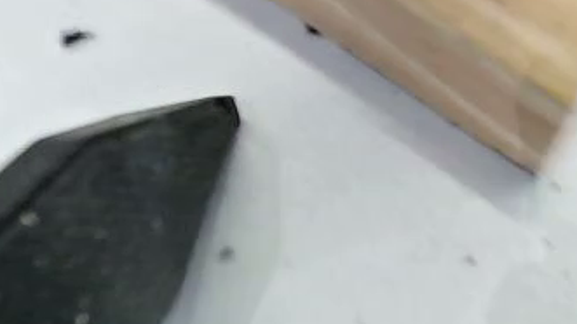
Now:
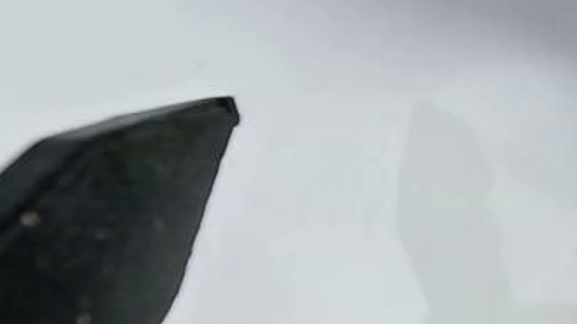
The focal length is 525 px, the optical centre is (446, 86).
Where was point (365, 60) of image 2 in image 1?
[269, 102]
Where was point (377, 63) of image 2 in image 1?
[289, 106]
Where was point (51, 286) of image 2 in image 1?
on the gripper
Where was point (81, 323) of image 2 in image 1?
on the gripper
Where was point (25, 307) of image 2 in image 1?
on the gripper
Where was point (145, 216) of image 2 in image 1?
on the gripper
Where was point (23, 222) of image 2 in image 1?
on the gripper
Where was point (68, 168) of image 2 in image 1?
on the gripper
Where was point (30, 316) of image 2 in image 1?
on the gripper
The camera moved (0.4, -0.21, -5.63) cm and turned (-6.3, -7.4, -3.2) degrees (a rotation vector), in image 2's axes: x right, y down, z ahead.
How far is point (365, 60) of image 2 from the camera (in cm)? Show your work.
In image 1: (269, 102)
Lens distortion: small
With the camera's turn undone = (269, 102) rotated by (6.3, 7.4, 3.2) degrees = (342, 37)
Disparity in x = 342 − 365 = -23 px
Pixels from centre = 342 − 446 = -104 px
Depth = (focal length × move right − pixels from centre × move ahead) ÷ disparity = (525 × 0.4 − (-104) × (-5.63)) ÷ (-23) = (210 − 585.52) ÷ (-23) = -375.52 ÷ (-23) = 16.3 cm
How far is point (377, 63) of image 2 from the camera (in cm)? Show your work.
In image 1: (289, 106)
Lens distortion: small
With the camera's turn undone = (289, 106) rotated by (6.3, 7.4, 3.2) degrees = (361, 42)
Disparity in y = 42 − 63 = -21 px
Pixels from centre = 42 − 86 = -44 px
Depth = (focal length × move down − pixels from centre × move ahead) ÷ disparity = (525 × (-0.21) − (-44) × (-5.63)) ÷ (-21) = (-110.25 − 247.72) ÷ (-21) = -357.97 ÷ (-21) = 17.0 cm
